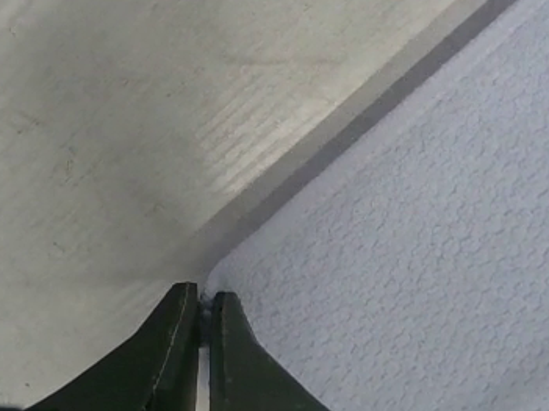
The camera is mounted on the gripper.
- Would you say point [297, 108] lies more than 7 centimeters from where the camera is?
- yes
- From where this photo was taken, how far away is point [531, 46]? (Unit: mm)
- 154 millimeters
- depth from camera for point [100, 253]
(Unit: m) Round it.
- 0.15 meters
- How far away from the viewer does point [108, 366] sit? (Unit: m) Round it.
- 0.09 meters
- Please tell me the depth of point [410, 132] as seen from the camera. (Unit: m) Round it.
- 0.16 meters
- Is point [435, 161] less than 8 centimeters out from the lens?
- no
